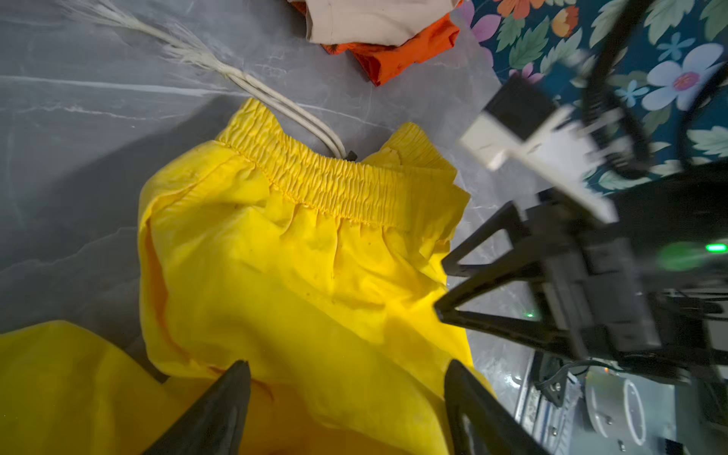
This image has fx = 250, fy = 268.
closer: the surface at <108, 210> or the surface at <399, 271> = the surface at <108, 210>
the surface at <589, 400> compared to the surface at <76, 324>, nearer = the surface at <76, 324>
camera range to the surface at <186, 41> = 195 mm
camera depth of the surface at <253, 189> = 177 mm
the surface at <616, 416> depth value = 361 mm
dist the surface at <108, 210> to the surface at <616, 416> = 622 mm
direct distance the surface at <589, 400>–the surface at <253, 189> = 547 mm
